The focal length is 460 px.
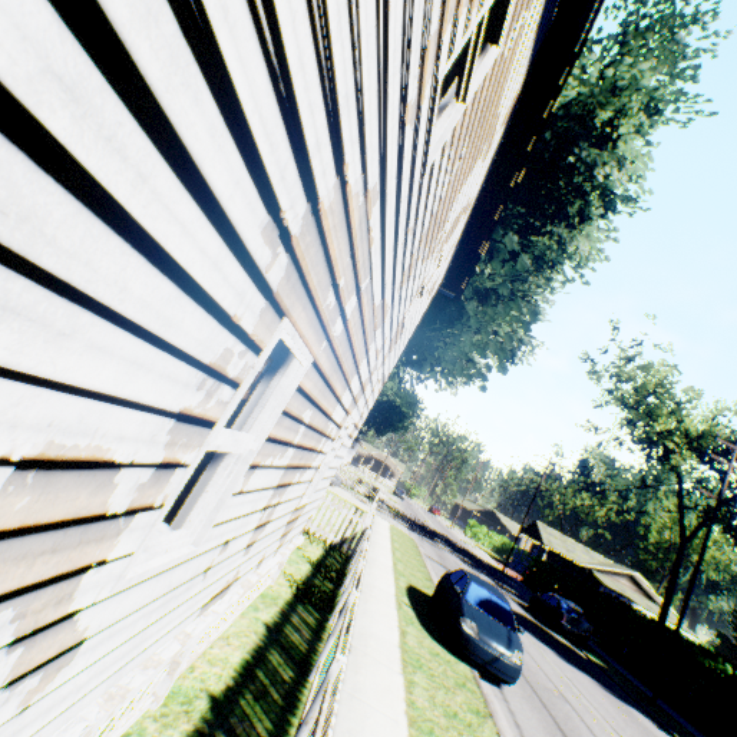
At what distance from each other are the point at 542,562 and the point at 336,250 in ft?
156

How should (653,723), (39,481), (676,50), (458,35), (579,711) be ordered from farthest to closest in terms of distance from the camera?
(676,50)
(653,723)
(579,711)
(458,35)
(39,481)

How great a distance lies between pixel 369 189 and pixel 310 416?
2.53m

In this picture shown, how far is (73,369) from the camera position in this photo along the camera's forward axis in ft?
4.40

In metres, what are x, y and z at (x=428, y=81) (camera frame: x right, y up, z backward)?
(0.38, 1.83, -2.80)

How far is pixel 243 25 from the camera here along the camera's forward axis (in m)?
1.22

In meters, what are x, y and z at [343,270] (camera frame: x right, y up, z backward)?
(-0.17, 0.70, -3.20)

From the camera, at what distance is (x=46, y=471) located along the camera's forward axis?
147cm

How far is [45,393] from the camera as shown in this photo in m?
1.30

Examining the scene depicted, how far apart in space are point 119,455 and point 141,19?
142cm

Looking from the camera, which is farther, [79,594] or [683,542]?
[683,542]

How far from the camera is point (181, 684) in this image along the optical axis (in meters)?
5.48

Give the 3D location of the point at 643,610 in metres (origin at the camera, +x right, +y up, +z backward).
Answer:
(28.70, -25.05, -47.44)

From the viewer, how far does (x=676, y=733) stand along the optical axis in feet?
52.3

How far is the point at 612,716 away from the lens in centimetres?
1413

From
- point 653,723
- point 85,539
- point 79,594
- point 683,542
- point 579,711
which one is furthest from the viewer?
point 683,542

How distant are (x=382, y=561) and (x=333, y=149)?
17743 mm

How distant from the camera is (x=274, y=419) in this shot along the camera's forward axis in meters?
3.50

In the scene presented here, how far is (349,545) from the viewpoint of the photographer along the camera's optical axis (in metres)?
15.9

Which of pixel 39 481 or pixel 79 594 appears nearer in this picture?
pixel 39 481

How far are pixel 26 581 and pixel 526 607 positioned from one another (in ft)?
106

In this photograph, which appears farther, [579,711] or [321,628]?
[579,711]

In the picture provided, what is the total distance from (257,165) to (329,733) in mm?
3839
